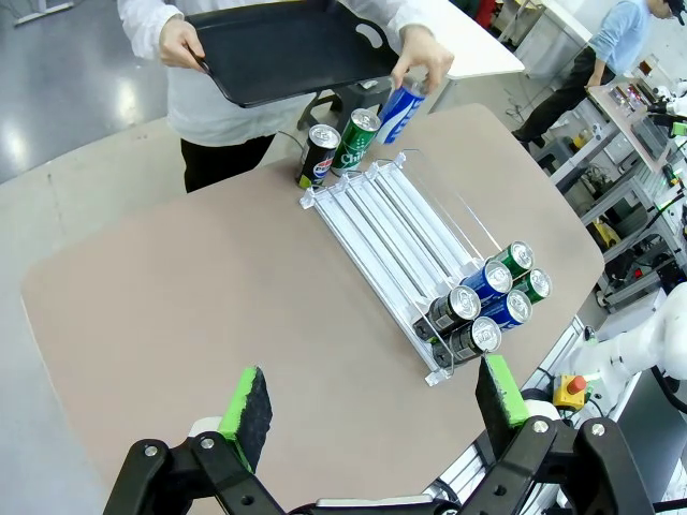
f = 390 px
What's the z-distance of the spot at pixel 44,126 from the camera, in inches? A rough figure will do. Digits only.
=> 57
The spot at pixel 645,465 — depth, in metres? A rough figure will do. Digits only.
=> 0.77
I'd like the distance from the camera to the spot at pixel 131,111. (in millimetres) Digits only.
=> 1659
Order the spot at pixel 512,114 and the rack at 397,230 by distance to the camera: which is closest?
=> rack at 397,230
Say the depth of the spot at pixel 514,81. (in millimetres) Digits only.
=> 2999
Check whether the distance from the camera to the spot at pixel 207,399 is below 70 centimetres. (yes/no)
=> yes
